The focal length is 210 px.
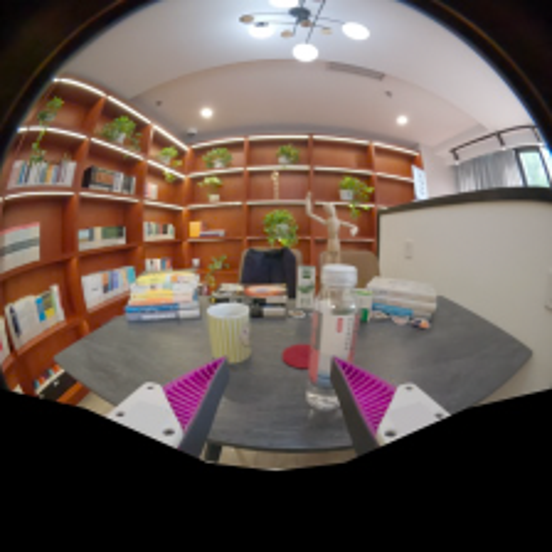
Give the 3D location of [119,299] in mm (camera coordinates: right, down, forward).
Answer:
(-1313, 205, 1424)

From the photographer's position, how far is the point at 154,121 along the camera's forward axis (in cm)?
150.7

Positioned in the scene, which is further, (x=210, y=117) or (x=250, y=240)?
(x=250, y=240)

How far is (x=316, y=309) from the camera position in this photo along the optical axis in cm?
23.4

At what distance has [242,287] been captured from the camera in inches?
29.64

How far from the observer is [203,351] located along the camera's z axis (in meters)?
0.41

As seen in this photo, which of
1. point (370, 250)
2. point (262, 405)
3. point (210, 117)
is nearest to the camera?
point (262, 405)

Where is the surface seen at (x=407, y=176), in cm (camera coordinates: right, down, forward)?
(183.4, -138.6, 237.3)

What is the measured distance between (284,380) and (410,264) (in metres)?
1.03

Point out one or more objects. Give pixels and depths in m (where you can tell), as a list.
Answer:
- potted plant (279,232): 2.482 m
- round grey table (149,358): 0.348 m
- pale yellow-green cup (230,328): 0.352 m
- small red disc (301,356): 0.394 m
- white partition (481,259)
- clear plastic bottle (331,316)

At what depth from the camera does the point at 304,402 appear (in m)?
0.27

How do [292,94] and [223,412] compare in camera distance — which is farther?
[292,94]

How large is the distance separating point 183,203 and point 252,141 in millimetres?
1193

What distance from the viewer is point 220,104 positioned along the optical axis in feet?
5.48

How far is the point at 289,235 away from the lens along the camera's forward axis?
250.4 cm

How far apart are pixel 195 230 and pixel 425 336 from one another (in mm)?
2705

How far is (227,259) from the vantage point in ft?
9.31

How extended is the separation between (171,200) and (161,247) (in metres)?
0.67
